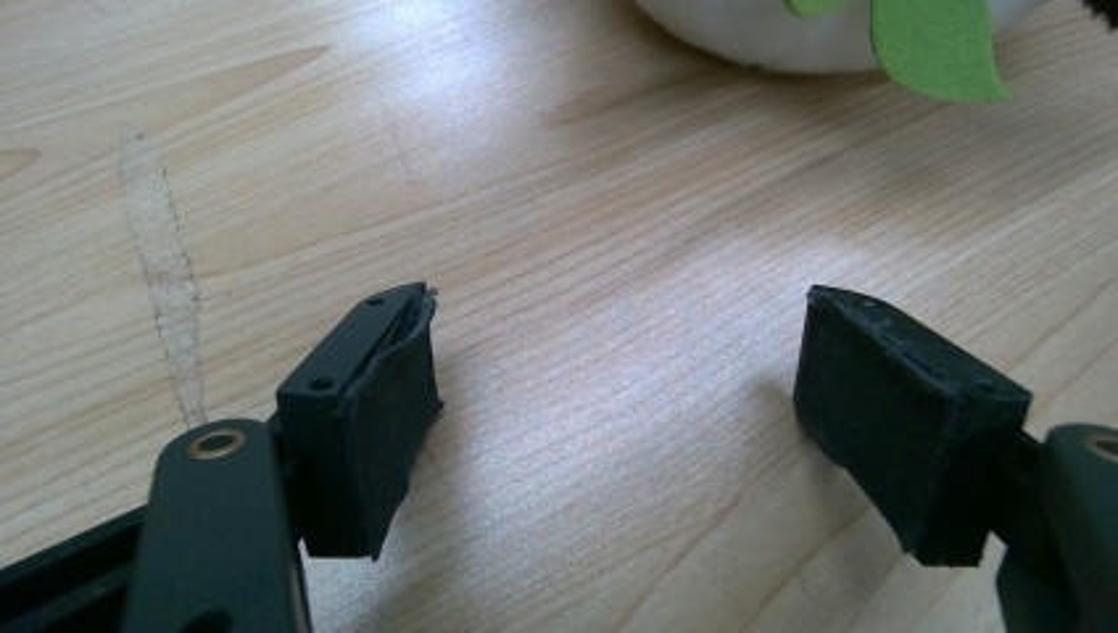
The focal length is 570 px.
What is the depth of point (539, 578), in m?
0.091
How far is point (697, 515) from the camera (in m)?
0.096
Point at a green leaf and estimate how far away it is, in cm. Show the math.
Position in the image: (932, 43)
Edge pixels: (874, 51), (992, 51)
Size in the image = 992 - 874 = 118 px
True size ≈ 2.0 cm
Distance from the camera = focal length * true size / size in the image = 570 * 2.0 / 118 = 9.7 cm
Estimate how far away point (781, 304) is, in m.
0.114
